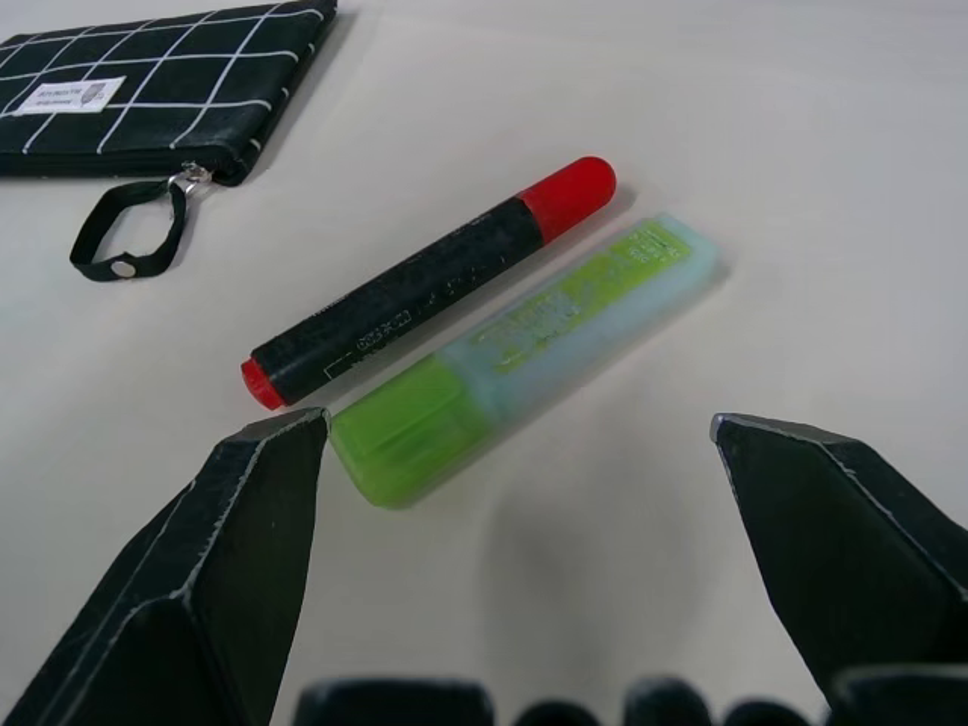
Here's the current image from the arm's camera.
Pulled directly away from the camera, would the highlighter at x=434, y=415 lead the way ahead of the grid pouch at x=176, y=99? no
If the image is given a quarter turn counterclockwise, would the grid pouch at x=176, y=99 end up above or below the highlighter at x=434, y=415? below
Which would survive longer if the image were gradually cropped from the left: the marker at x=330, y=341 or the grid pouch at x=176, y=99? the marker
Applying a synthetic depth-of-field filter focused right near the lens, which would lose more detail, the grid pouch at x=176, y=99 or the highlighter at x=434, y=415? the grid pouch
